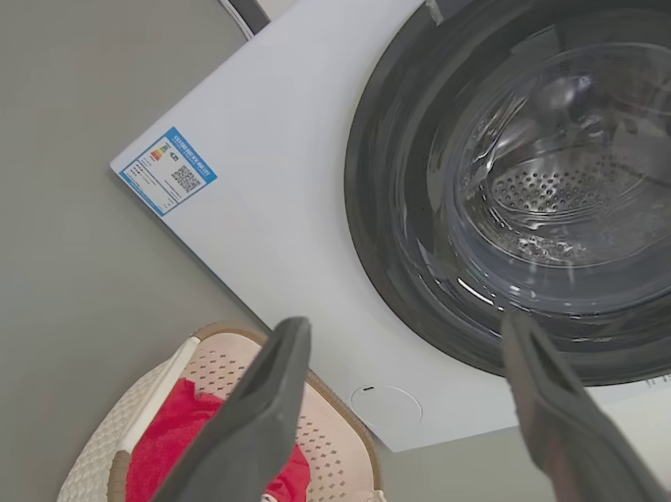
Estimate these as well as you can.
Teleop here, how wide is the blue-bordered label at pixel 166,173 so I can set the jaws? Use a full sentence.
The span of the blue-bordered label at pixel 166,173 from edge to edge is 6.9 cm.
